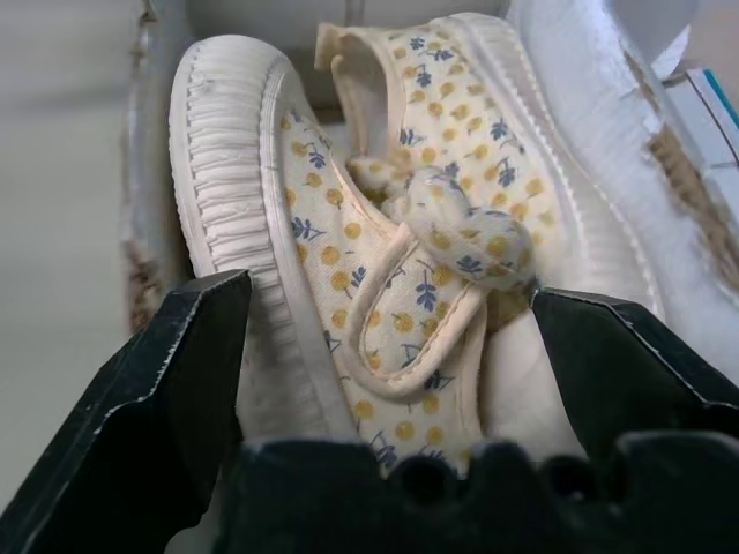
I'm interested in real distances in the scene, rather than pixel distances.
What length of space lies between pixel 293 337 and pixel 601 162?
9.4 cm

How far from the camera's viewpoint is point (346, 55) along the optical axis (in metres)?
0.16

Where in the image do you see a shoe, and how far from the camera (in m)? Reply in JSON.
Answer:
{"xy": [394, 230], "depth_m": 0.109}

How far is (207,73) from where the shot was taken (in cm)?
11.6

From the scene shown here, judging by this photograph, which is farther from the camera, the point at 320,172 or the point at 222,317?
the point at 320,172

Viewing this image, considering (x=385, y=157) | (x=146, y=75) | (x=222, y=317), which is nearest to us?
(x=222, y=317)

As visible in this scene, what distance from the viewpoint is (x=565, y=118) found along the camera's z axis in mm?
135

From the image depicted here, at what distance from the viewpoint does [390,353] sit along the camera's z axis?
10.3cm

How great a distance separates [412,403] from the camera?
0.10 m

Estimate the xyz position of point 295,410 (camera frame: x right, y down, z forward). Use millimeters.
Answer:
(-14, 27, 92)

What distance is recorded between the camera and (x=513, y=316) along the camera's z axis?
0.11 m

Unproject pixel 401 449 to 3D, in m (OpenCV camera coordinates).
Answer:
(0.008, 0.037, 0.098)

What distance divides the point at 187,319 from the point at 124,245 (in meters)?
0.03

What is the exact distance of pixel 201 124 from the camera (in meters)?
0.11

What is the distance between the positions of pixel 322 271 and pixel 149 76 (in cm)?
6.3

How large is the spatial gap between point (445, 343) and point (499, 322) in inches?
0.61

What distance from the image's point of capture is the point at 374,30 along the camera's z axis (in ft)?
0.50

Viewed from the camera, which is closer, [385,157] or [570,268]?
[570,268]
